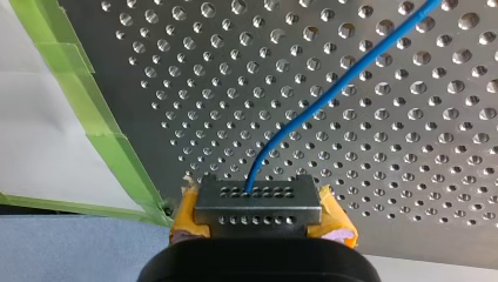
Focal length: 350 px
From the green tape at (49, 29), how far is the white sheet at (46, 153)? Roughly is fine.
17 centimetres
